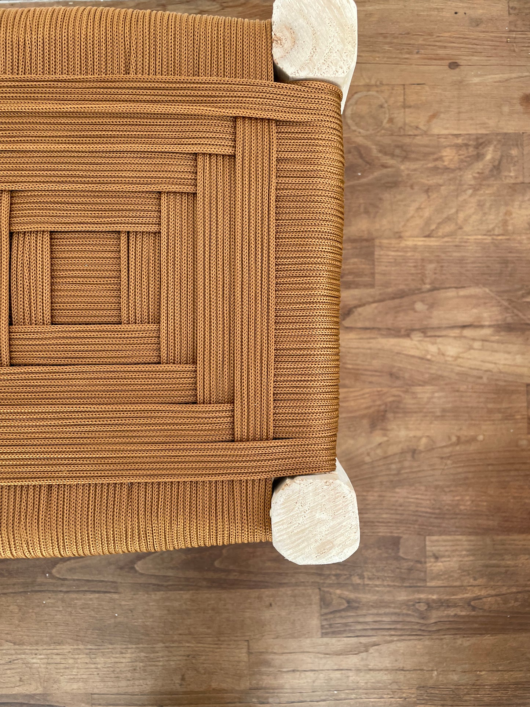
(1) Does a 90 mm opening suffice to grasp the light wood leg located at (315, 518) across its width? Answer yes or no.
Solution: yes
